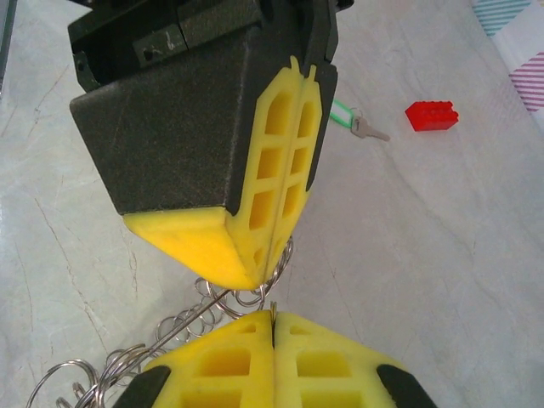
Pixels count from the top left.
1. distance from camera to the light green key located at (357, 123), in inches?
14.9 in
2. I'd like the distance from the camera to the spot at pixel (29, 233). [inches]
8.6 in
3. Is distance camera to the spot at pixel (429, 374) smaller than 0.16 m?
no
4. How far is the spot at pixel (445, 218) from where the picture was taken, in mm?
371 mm
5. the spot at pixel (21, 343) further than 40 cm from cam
no
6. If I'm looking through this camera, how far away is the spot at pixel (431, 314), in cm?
31.1 cm
